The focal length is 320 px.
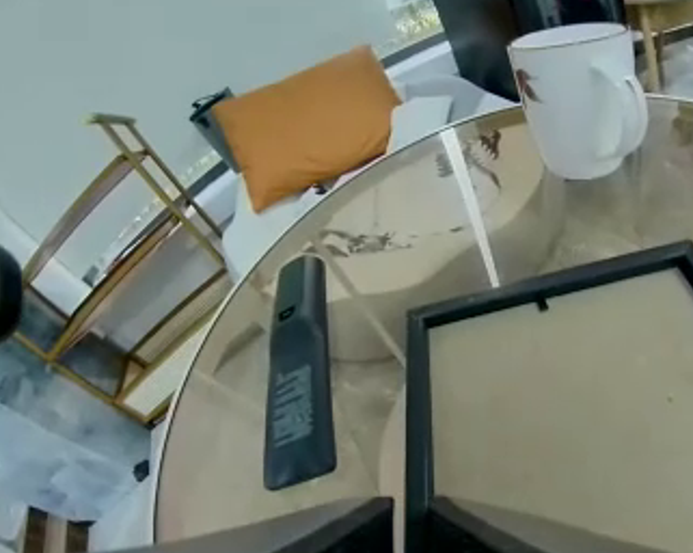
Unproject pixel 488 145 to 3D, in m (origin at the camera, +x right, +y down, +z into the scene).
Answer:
(0.146, -0.146, 0.326)

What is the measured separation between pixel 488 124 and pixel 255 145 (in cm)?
79.1

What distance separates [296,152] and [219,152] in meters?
0.397

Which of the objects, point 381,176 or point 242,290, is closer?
point 242,290

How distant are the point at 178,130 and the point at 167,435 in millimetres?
1349

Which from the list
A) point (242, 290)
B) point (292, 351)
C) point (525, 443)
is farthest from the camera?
point (242, 290)

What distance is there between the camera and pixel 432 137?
374 millimetres

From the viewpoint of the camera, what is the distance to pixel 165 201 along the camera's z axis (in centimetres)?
93.0

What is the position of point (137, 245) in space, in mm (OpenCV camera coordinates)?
(-735, -130, 1112)

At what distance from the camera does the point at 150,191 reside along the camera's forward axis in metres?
1.337

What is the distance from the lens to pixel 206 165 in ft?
4.505

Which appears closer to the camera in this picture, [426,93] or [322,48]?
[426,93]

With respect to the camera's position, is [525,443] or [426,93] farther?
[426,93]

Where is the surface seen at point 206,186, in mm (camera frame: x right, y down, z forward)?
(-611, -397, 1433)

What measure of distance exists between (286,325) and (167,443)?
5.89 inches

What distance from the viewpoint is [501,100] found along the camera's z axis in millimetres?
837

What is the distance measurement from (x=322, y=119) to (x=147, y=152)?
0.575m

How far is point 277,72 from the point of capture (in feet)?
4.170

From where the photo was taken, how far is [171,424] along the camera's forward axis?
249 mm

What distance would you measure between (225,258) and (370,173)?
632 millimetres

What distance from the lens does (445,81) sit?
3.052ft

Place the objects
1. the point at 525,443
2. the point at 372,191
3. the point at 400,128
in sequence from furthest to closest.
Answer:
the point at 400,128 → the point at 372,191 → the point at 525,443

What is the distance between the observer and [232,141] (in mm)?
989
